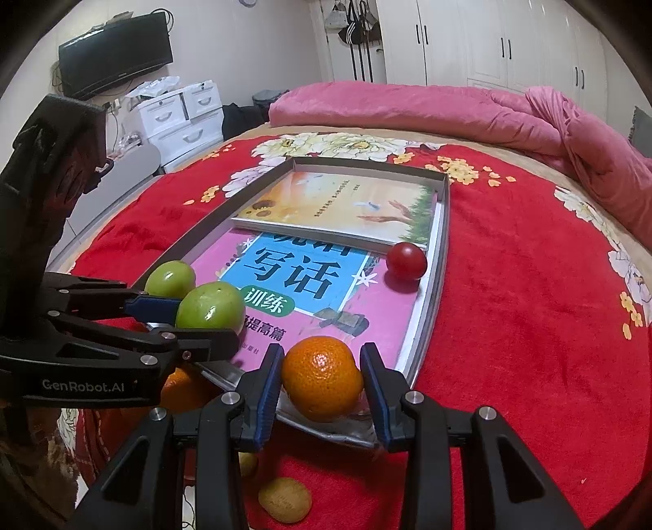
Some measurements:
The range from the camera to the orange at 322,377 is 98 mm.
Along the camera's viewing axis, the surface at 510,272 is 169 mm out.
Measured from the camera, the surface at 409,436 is 63 mm away.
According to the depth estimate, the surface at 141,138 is 924 mm from the camera.
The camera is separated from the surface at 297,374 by 103 mm.
